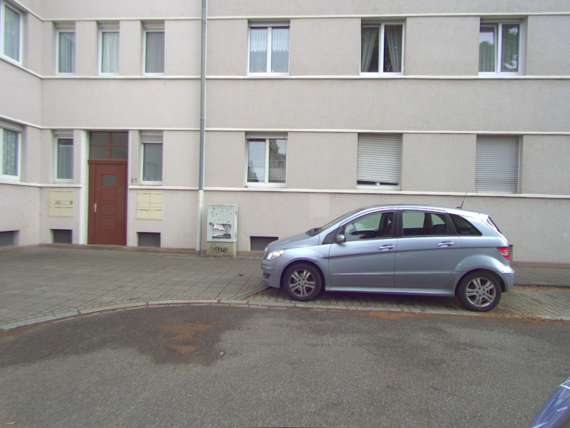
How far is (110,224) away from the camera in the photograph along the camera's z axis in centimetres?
1037

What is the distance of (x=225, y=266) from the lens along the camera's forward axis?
26.8ft

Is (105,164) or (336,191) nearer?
(336,191)

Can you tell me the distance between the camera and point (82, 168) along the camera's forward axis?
10260 millimetres

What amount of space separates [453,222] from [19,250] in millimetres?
10578

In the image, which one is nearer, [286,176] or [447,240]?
[447,240]

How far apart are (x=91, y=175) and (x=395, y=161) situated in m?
8.72

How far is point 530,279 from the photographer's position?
750cm

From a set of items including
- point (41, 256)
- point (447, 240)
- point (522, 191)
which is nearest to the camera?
point (447, 240)

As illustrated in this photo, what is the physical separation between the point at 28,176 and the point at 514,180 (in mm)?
13300

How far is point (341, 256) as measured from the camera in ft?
18.7

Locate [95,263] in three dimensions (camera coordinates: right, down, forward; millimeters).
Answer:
(-4319, 1082, 8110)

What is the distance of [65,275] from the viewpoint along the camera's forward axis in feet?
22.2

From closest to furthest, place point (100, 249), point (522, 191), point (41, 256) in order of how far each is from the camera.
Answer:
point (41, 256) → point (522, 191) → point (100, 249)

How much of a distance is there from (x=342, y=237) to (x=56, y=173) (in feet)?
30.4

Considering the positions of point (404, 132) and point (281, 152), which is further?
point (281, 152)

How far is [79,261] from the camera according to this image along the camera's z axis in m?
8.35

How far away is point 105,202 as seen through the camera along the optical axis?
10.4 m

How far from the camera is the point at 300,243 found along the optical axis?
592 centimetres

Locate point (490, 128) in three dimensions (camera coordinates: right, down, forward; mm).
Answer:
(5455, -2172, 9349)

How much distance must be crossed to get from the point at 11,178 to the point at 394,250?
10076mm

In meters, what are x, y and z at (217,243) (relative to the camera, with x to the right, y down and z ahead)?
(-1.81, 0.76, 9.49)

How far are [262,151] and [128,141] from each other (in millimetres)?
3812
